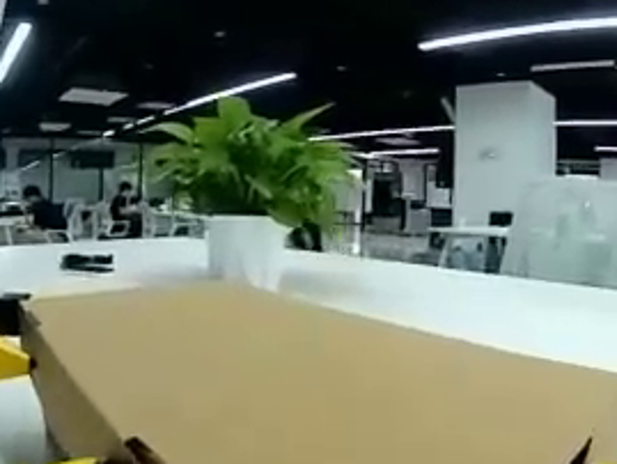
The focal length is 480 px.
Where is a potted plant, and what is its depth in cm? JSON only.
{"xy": [248, 171], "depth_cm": 78.6}
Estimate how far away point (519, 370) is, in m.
0.17
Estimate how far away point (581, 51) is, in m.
4.06
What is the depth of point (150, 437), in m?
0.12
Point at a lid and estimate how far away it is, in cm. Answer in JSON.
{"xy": [356, 453], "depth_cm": 11.5}
